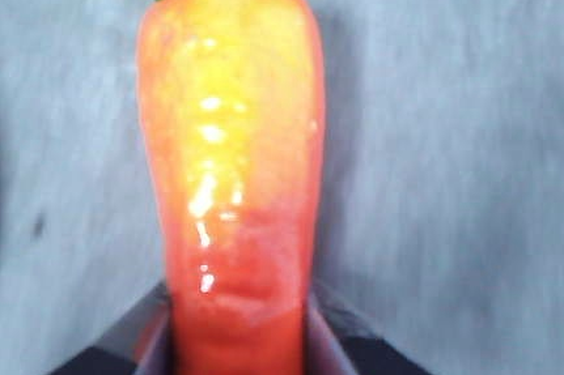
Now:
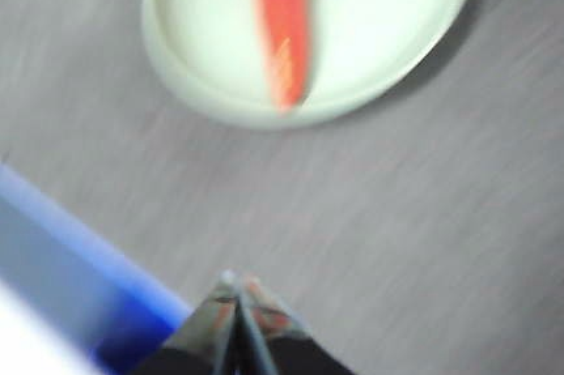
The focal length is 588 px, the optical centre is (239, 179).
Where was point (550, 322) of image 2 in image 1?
out of view
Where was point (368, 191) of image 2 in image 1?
out of view
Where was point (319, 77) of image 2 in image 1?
out of view
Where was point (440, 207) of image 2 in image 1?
out of view
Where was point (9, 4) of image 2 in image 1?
out of view
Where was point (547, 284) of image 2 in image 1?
out of view
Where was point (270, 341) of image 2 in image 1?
on the gripper
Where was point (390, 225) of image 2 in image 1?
out of view
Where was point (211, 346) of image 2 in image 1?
on the gripper
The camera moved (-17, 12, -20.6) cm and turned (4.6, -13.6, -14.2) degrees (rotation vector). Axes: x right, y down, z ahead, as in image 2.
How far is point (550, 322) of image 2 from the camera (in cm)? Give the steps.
Same point in image 1: out of view, so can't triangulate
Estimated depth ≈ 28.6 cm
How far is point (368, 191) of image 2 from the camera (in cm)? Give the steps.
Same point in image 1: out of view, so can't triangulate
Estimated depth ≈ 33.3 cm
